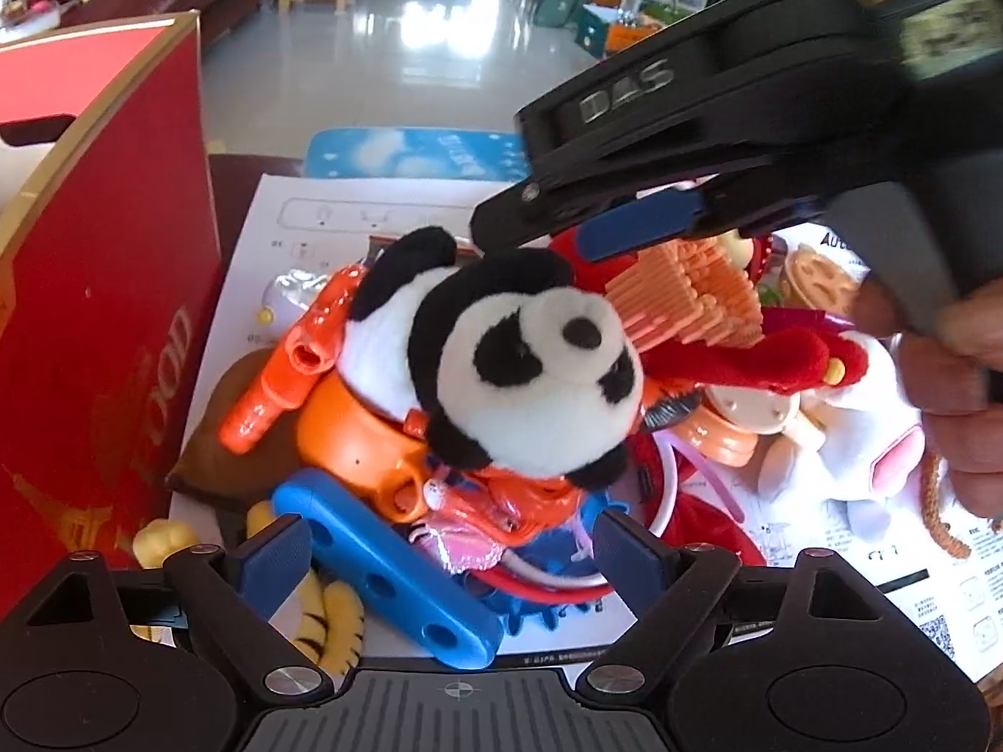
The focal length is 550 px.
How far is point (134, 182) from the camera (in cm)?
21.0
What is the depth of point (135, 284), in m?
0.234
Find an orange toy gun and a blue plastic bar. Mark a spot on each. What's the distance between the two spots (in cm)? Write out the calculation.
Orange toy gun: pixel (286, 376), depth ≈ 24.7 cm
Blue plastic bar: pixel (389, 581), depth ≈ 24.0 cm
Difference across the image ≈ 10.6 cm
Depth difference = 24.7 - 24.0 = 0.7 cm
Total distance = √(difference across the image² + depth difference²) = √(10.6² + 0.7²) = 10.6 cm
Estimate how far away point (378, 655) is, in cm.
26.0
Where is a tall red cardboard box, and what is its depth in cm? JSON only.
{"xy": [65, 368], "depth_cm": 17.3}
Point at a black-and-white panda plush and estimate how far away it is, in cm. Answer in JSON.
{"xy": [528, 368], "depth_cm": 17.2}
